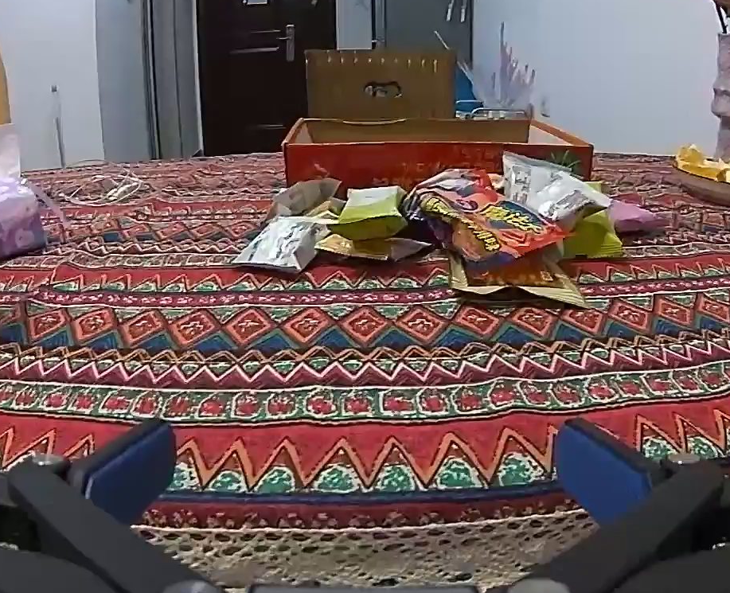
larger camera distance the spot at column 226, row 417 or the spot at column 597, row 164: spot at column 597, row 164
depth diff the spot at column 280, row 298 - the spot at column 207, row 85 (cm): -434.3
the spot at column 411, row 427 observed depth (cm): 26.8
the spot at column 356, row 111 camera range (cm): 146.6
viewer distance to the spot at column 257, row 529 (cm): 21.7
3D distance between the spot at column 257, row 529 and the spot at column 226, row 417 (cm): 7.2
